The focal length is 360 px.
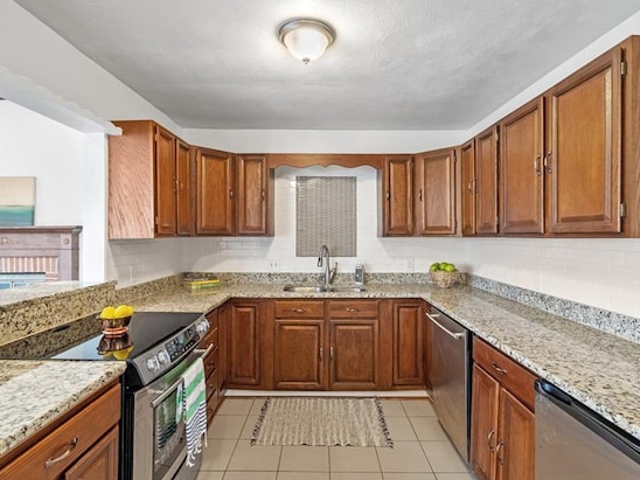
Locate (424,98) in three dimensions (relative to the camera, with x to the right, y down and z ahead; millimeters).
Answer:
(827, -1119, 2844)

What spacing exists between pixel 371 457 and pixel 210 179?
2.48 m

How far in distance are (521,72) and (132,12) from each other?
2333 mm

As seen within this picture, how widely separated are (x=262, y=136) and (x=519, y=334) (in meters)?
2.88

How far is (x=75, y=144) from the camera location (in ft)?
9.74

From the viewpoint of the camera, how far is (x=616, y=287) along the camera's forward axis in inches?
73.0

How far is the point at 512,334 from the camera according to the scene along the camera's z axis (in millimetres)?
1835

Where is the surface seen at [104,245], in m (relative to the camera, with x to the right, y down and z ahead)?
(-1.38, 0.04, 2.33)

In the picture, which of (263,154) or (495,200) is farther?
(263,154)

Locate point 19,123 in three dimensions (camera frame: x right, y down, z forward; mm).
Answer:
(-2482, -965, 2981)

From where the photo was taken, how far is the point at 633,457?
100cm

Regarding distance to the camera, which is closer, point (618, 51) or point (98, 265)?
point (618, 51)

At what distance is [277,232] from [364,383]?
5.46 ft

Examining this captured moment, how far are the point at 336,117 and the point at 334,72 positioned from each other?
35.6 inches

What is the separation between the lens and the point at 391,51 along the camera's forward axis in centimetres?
211

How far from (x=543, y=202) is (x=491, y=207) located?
0.64 metres

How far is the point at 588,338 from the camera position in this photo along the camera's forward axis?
70.0 inches

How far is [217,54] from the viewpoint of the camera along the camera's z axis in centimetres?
214

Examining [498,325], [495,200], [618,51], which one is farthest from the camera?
[495,200]

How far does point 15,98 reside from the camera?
1.73 metres

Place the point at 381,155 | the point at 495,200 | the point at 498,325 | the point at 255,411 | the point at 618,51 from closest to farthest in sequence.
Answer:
the point at 618,51 → the point at 498,325 → the point at 495,200 → the point at 255,411 → the point at 381,155

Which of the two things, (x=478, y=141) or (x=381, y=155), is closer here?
(x=478, y=141)

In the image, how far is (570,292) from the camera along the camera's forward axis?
218cm
